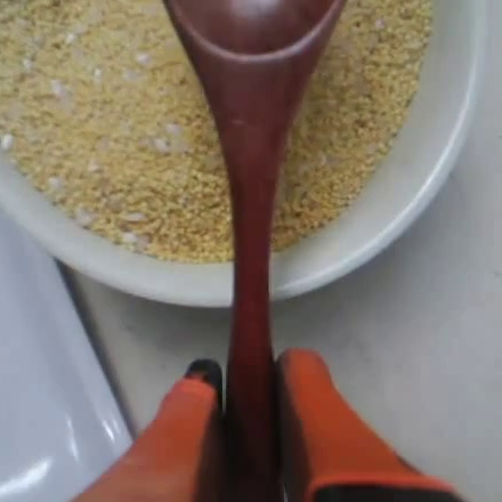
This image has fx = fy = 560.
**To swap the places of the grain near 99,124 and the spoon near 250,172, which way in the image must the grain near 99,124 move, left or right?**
right

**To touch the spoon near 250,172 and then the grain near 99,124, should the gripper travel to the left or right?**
left

